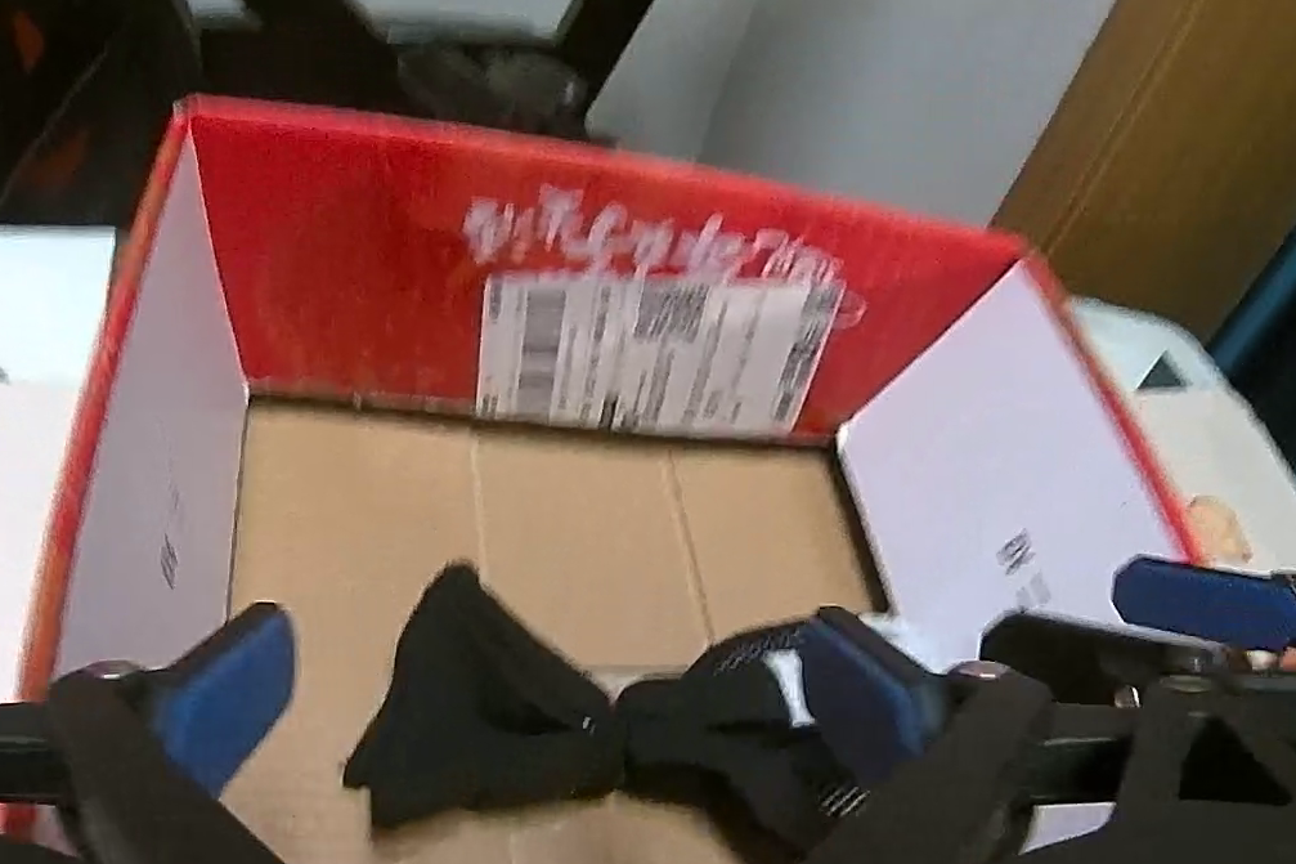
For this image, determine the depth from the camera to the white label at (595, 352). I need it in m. 0.343 m
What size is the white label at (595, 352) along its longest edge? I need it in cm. 12.9 cm
